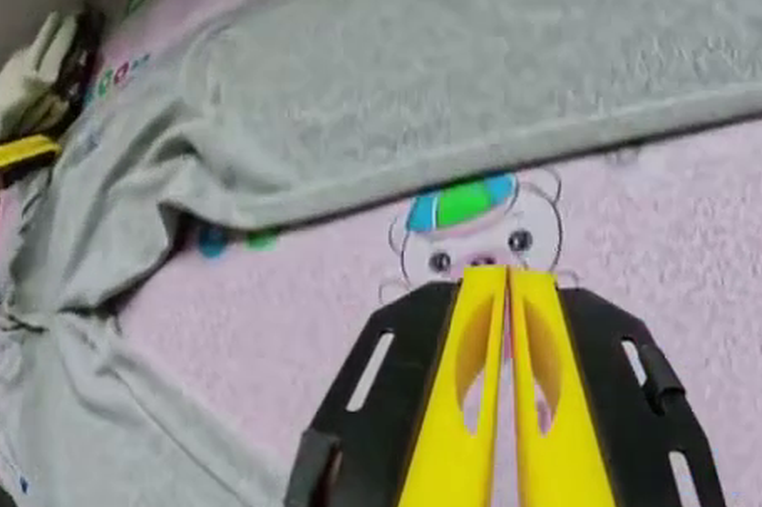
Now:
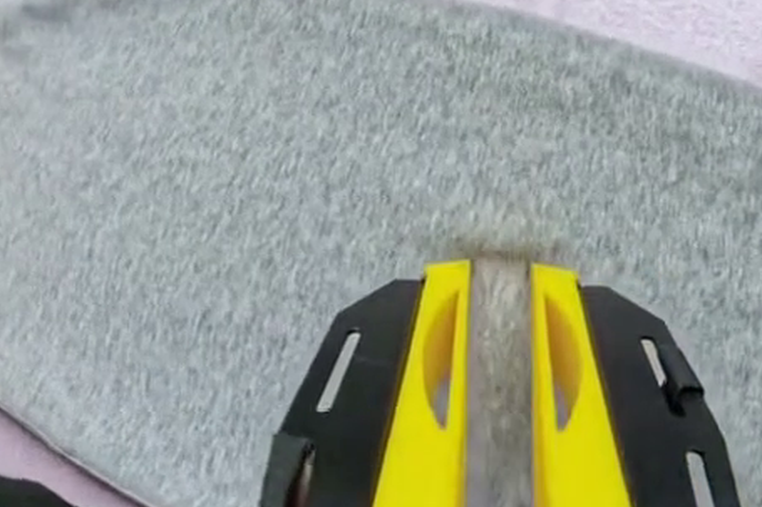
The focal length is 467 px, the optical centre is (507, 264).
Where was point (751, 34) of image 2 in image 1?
hidden
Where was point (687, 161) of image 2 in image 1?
out of view
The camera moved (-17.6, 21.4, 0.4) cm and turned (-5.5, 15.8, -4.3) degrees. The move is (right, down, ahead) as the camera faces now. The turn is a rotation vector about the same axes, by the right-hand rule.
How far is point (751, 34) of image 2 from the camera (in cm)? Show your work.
In image 1: hidden, so can't triangulate
Depth ≈ 22.7 cm
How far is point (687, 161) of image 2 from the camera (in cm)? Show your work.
In image 1: out of view, so can't triangulate
Depth ≈ 20.7 cm
